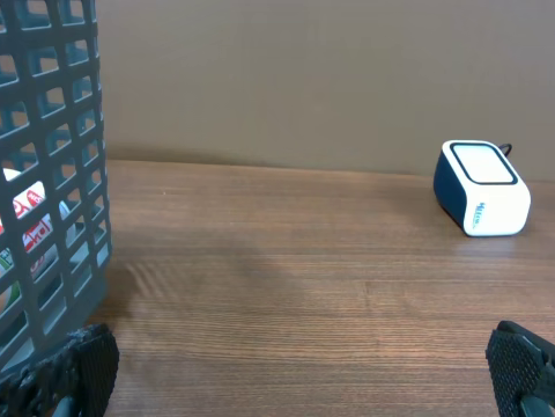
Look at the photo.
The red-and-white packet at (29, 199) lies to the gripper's left.
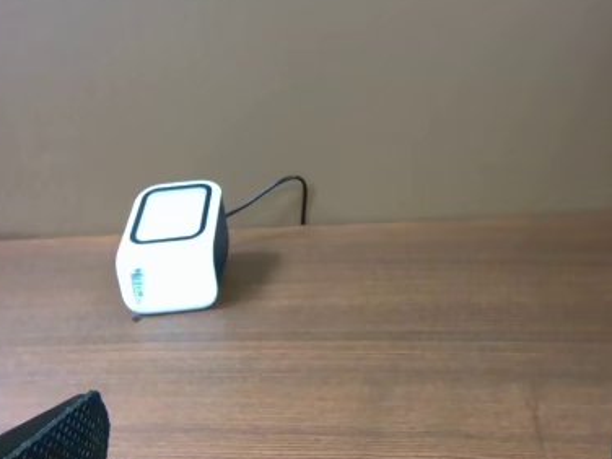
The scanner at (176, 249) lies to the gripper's left.
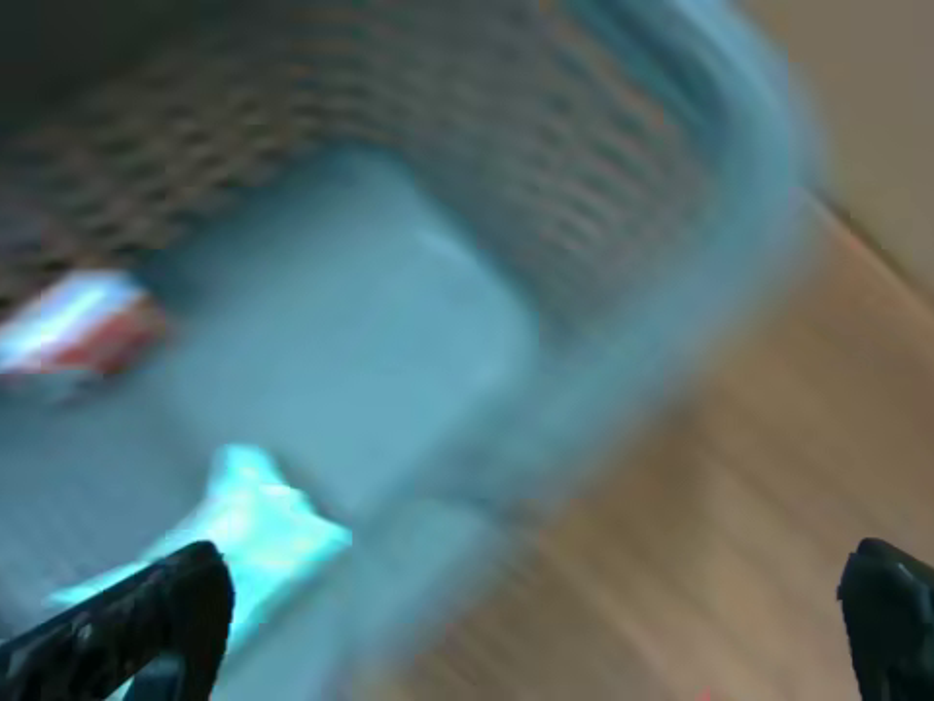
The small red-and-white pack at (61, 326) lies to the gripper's left.
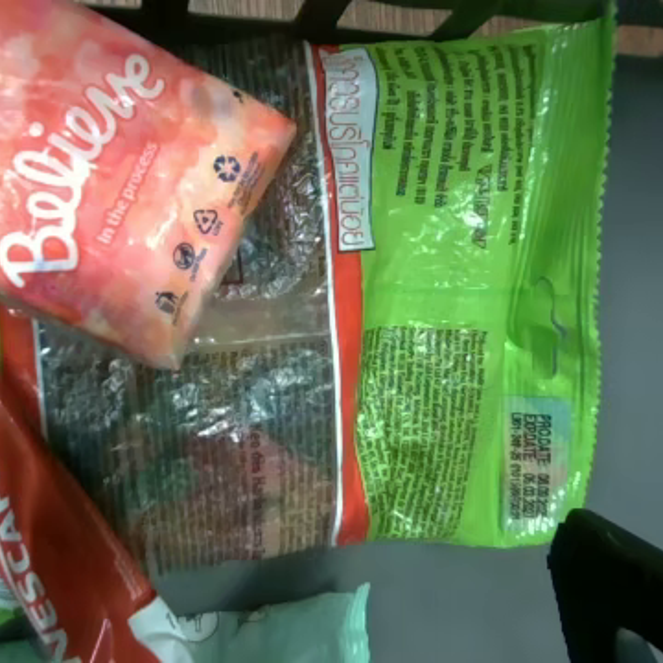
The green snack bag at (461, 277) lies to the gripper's right.
